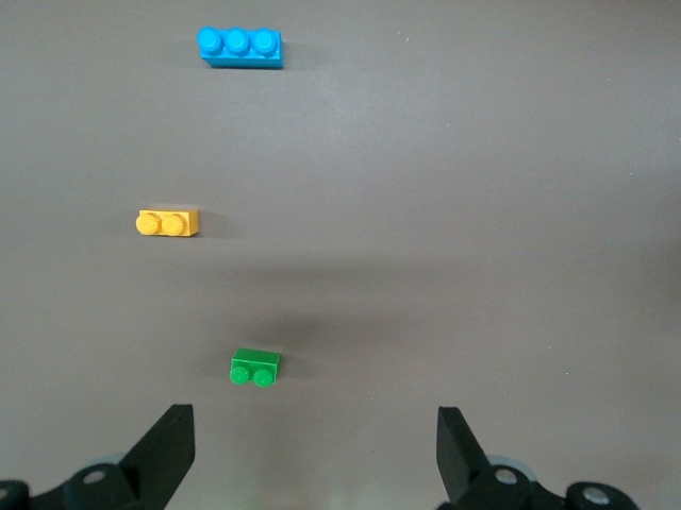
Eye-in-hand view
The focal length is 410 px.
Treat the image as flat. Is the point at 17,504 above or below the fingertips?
below
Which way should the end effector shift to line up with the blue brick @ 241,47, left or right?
left
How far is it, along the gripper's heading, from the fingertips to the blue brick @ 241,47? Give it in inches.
13.0 in
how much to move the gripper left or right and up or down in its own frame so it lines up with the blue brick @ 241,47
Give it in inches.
4.3 in left and 11.0 in up
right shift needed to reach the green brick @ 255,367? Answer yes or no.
no
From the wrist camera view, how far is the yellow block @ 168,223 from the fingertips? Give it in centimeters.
41.7 cm
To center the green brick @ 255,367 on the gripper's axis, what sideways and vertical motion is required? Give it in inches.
4.3 in left and 4.7 in down
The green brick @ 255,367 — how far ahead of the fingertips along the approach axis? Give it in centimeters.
38.7 cm
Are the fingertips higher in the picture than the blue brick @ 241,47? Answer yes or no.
no
